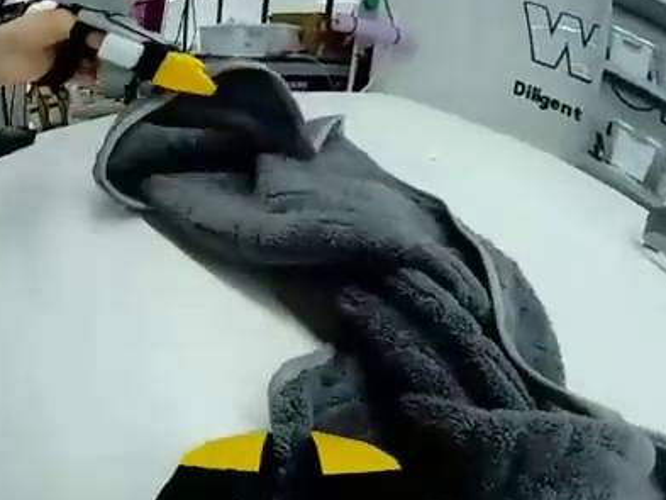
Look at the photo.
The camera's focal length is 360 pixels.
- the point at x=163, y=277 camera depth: 19.6 centimeters
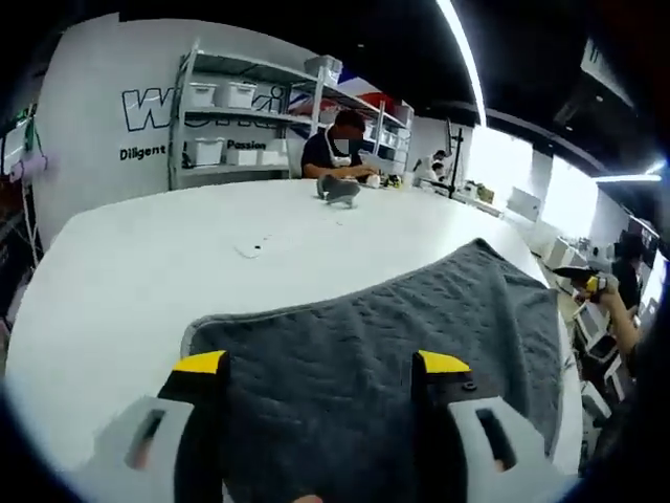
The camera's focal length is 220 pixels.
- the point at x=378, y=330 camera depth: 21.0 centimeters
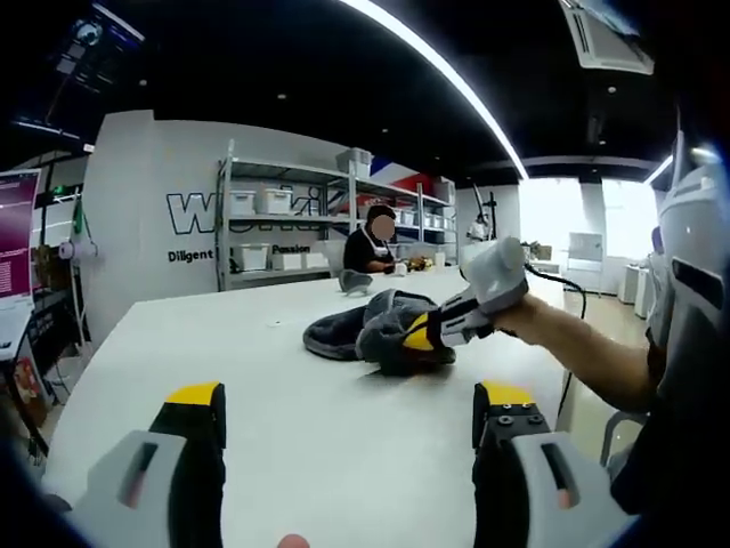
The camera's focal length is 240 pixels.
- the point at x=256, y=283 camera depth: 261.3 centimeters
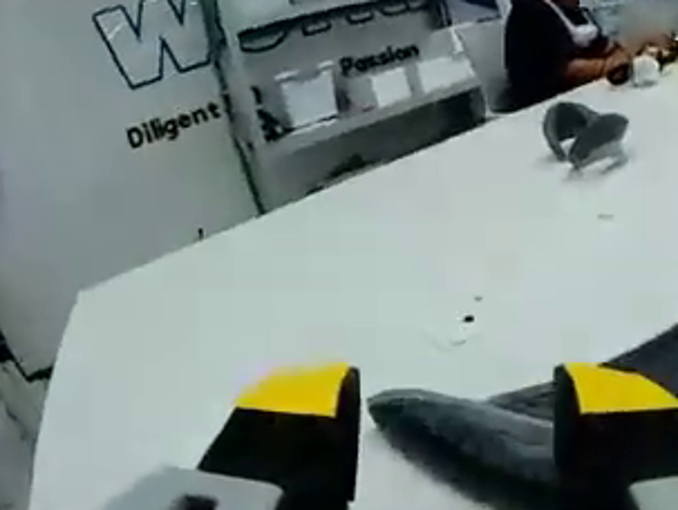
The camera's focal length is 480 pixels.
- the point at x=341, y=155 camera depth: 263.2 centimeters
